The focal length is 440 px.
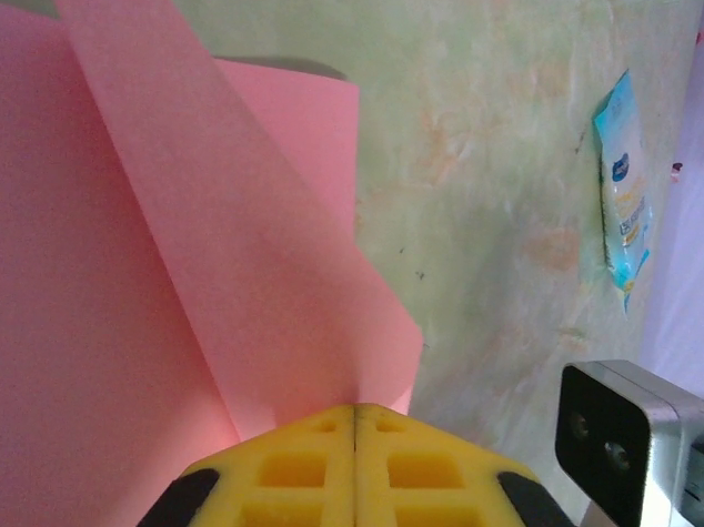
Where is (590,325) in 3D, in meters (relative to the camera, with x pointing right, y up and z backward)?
(0.193, -0.050, -0.352)

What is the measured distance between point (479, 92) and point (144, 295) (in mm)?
146

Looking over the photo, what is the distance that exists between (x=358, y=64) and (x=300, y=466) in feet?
0.339

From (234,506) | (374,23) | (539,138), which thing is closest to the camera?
(234,506)

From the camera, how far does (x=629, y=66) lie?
33.0 centimetres

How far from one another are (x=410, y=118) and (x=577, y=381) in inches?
4.24

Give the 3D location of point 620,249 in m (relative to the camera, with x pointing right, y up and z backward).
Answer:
(0.208, 0.011, -0.336)

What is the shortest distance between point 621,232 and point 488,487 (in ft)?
1.078

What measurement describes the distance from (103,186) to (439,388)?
147mm

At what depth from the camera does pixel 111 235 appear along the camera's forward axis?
82mm

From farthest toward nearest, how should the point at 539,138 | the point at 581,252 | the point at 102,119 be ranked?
1. the point at 581,252
2. the point at 539,138
3. the point at 102,119

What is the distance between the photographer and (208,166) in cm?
8.5

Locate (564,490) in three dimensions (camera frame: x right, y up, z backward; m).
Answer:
(0.180, -0.193, -0.367)

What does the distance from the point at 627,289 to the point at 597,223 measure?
0.242 feet

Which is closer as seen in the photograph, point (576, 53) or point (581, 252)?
point (576, 53)

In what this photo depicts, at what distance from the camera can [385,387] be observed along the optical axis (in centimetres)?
10.6

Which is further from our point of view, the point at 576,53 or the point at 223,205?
the point at 576,53

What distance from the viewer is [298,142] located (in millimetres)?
109

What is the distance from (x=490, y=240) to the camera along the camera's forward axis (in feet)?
0.648

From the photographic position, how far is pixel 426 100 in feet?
0.486

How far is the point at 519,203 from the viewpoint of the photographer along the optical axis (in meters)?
0.215

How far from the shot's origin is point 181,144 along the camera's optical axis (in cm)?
8.2
